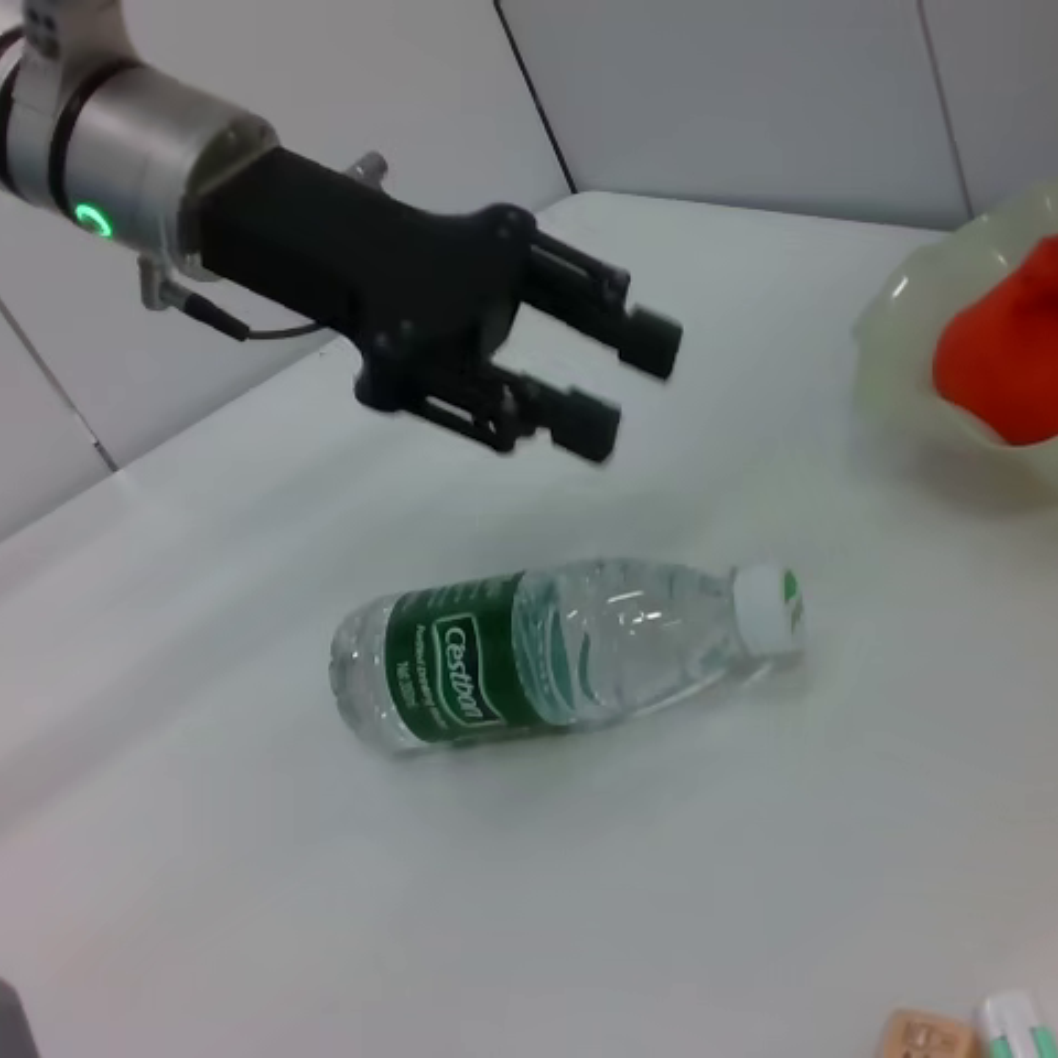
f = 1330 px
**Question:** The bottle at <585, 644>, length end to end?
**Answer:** I'd say 7.0 inches.

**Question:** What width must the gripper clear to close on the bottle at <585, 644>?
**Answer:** Maybe 2.3 inches.

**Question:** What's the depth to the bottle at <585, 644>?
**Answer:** Maybe 18.5 inches.

